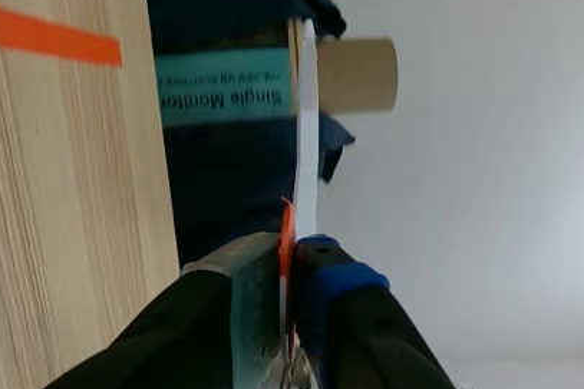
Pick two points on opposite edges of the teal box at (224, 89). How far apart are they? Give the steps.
Real size ≈ 6.6 cm
Edges: (222, 51), (227, 121)
Apparent size = sqrt((227 - 222)^2 + (121 - 51)^2) = 70 px
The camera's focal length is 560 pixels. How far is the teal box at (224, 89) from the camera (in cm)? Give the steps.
Depth = focal length * real size / apparent size = 560 * 6.6 / 70 = 52.8 cm
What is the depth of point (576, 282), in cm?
175.5
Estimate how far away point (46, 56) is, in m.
0.317
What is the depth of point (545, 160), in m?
1.279
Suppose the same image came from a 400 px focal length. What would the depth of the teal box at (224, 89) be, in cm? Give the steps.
Depth = focal length * real size / apparent size = 400 * 6.6 / 70 = 37.7 cm
